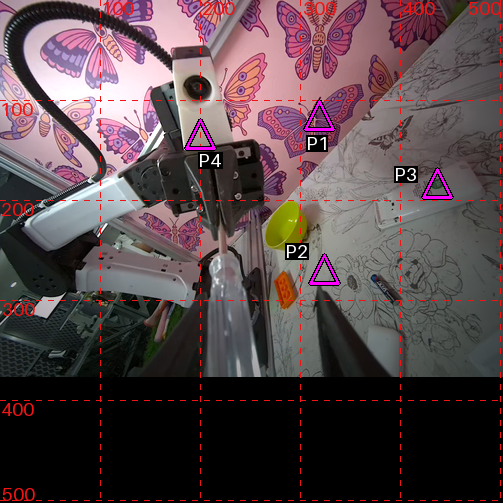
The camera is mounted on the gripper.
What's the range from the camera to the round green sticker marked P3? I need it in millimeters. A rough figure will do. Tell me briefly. It's roughly 274 mm from the lens.
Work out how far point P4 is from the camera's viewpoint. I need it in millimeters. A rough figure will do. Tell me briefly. Close to 203 mm.
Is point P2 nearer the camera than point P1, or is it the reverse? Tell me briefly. Point P2.
